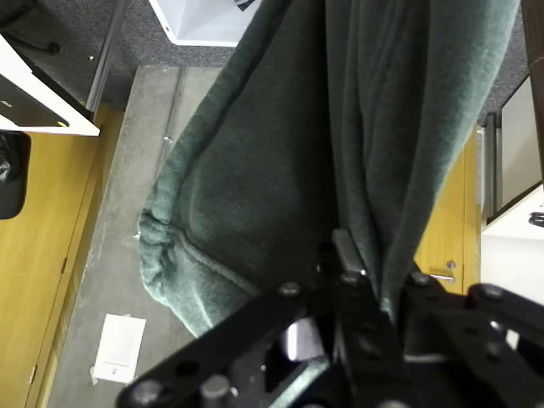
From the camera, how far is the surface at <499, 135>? 2376mm
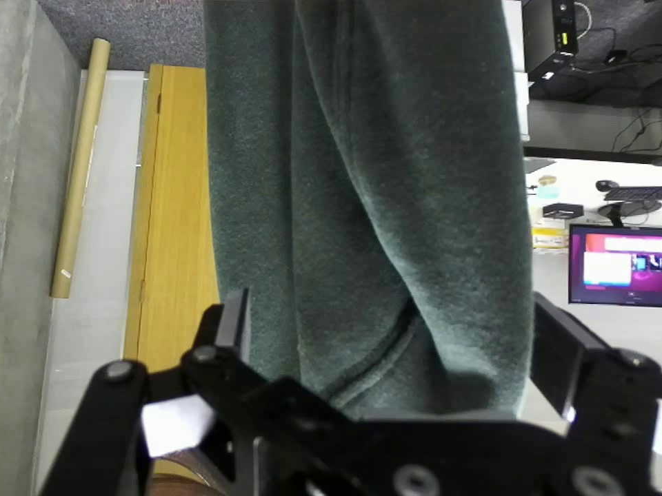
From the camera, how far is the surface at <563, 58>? 1862mm
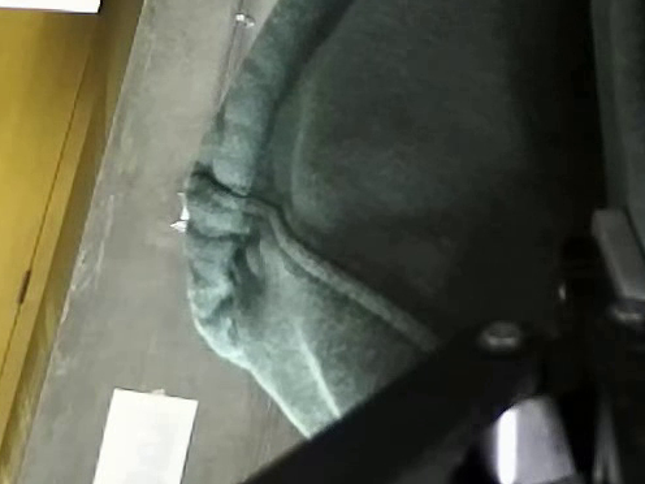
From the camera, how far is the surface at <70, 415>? 2275mm
